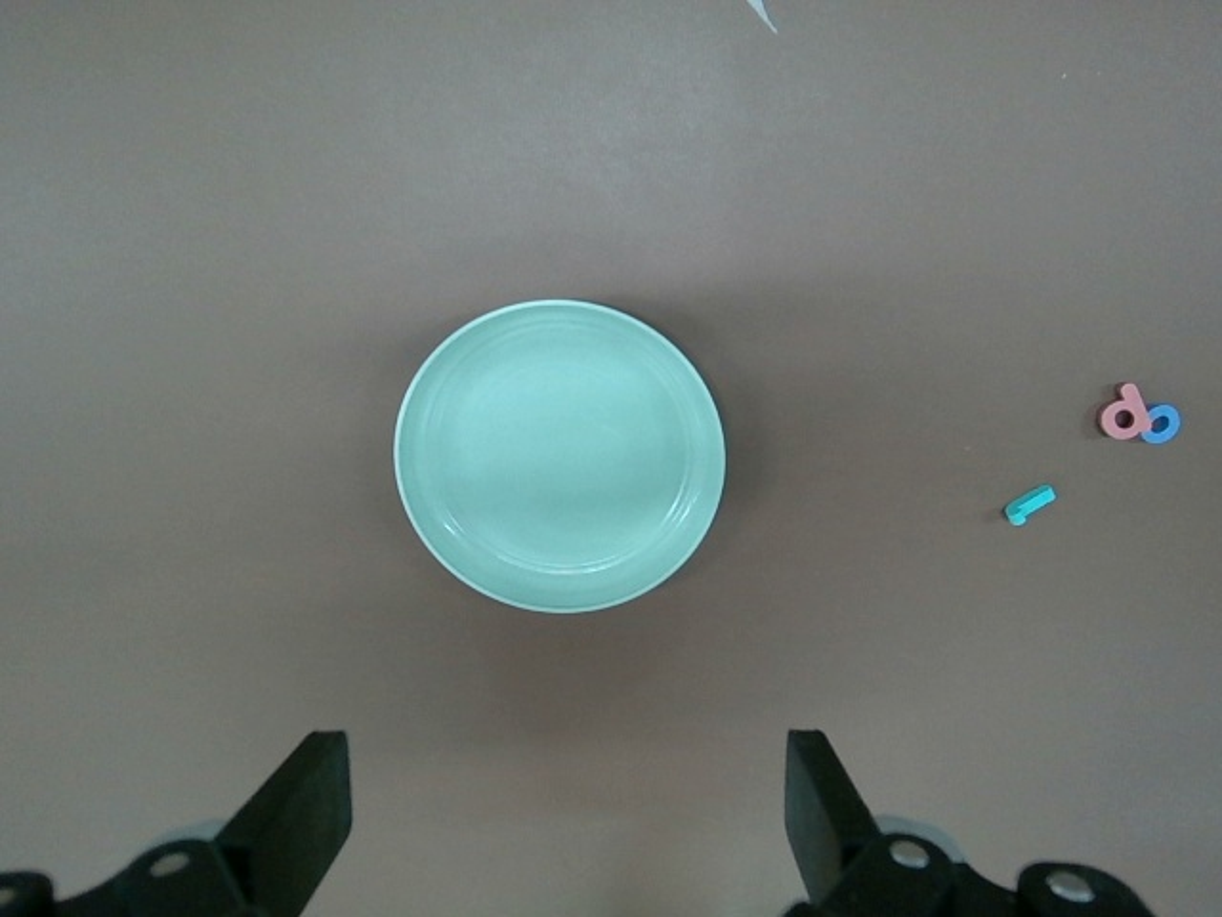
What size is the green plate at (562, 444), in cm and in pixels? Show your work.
Real size ≈ 19.5 cm
Edge pixels: (444, 341), (673, 570)
Size in the image = sqrt((673 - 444)^2 + (570 - 341)^2) = 324 px
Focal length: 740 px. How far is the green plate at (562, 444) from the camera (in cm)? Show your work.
Depth = focal length * real size / size in the image = 740 * 19.5 / 324 = 44.5 cm
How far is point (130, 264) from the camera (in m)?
0.432
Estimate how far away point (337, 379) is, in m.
0.452
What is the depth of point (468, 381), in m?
0.444
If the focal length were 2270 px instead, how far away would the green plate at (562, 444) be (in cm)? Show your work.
Depth = focal length * real size / size in the image = 2270 * 19.5 / 324 = 136.6 cm
